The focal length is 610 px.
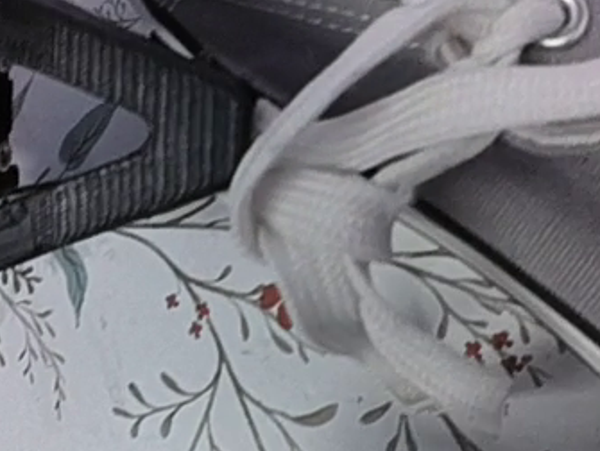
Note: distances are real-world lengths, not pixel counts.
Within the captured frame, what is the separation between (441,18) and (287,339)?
84 millimetres

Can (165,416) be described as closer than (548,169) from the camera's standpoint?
No

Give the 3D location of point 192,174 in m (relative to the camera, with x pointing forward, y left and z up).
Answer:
(0.090, 0.016, 0.008)

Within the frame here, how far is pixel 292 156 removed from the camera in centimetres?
8.6

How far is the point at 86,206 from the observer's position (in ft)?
0.298

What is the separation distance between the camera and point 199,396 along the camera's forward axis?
14.3cm

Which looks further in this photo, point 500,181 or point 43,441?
point 43,441

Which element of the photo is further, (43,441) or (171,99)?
(43,441)

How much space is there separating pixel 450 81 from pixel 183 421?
0.350 feet

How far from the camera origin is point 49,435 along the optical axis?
16.0 cm

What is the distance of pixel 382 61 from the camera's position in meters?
0.082

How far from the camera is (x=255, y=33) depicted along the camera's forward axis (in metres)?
0.126

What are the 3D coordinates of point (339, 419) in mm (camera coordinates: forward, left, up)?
(128, -8, -42)

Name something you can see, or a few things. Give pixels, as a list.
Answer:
- loose lace [351,278]

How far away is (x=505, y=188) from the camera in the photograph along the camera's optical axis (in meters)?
0.087

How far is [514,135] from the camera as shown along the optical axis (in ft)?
0.247

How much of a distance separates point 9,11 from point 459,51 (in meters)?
0.066

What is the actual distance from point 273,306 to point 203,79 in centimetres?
6.7
